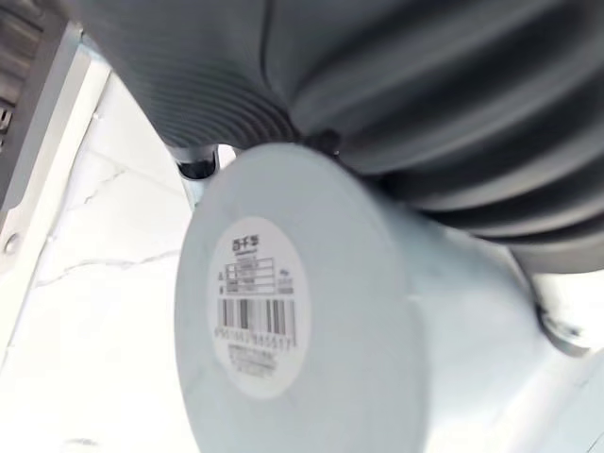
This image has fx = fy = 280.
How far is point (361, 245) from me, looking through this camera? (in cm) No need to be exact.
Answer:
5 cm.
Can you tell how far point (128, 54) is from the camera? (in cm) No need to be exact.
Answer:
6 cm.
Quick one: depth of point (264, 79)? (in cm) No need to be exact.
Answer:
6 cm.
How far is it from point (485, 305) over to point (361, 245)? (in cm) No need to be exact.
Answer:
3 cm.
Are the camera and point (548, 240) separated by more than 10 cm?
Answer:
No.
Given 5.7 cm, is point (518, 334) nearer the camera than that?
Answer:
No.
